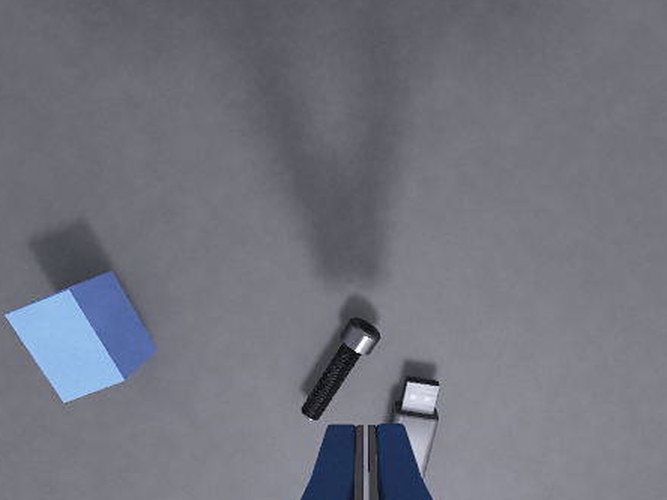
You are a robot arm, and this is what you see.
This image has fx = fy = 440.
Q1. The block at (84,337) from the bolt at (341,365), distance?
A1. roughly 79 mm

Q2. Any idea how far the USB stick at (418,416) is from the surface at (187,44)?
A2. roughly 140 mm

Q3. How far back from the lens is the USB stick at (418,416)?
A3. roughly 151 mm

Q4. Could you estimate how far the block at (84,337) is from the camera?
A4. roughly 139 mm

